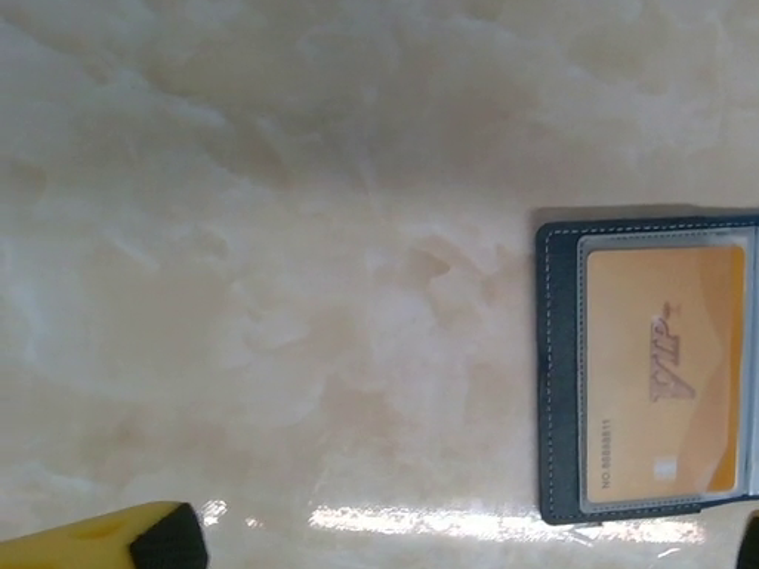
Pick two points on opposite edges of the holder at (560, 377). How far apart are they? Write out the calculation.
Physical size ≈ 10.2 cm
Edge pixels: (736, 212), (749, 498)
Size in pixels = sqrt((749 - 736)^2 + (498 - 212)^2) = 286 px
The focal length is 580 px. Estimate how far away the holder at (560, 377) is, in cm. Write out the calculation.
Distance = focal length * physical size / size in pixels = 580 * 10.2 / 286 = 20.7 cm
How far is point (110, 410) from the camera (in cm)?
18.2
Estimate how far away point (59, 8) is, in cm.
16.4
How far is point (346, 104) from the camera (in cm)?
17.7
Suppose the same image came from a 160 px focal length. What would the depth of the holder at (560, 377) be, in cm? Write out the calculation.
Distance = focal length * physical size / size in pixels = 160 * 10.2 / 286 = 5.7 cm
